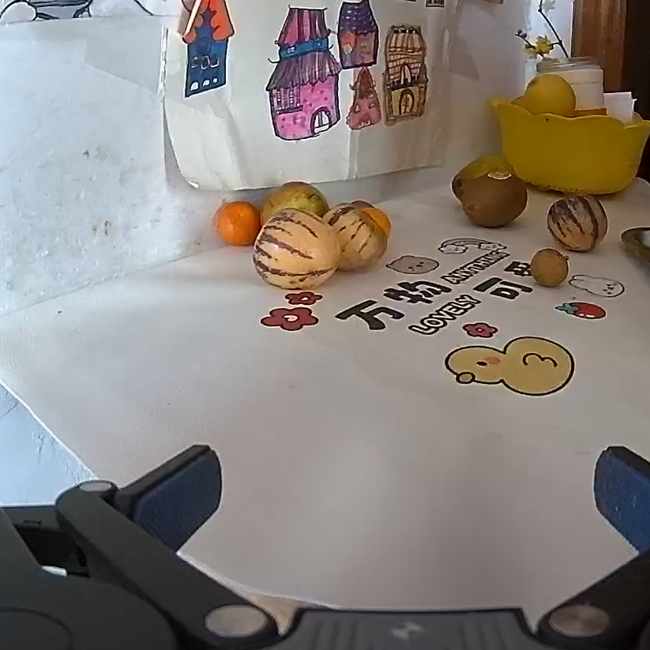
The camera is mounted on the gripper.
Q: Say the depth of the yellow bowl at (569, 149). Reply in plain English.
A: The yellow bowl at (569, 149) sits 61.4 cm from the camera.
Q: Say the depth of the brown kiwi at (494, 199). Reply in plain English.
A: The brown kiwi at (494, 199) sits 50.2 cm from the camera.
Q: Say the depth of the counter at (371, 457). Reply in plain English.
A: The counter at (371, 457) sits 21.5 cm from the camera.
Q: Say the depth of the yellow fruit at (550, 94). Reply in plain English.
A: The yellow fruit at (550, 94) sits 58.6 cm from the camera.
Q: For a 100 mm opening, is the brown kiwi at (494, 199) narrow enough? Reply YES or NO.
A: YES
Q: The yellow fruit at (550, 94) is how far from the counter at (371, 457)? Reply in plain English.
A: The counter at (371, 457) and the yellow fruit at (550, 94) are 49.7 cm apart.
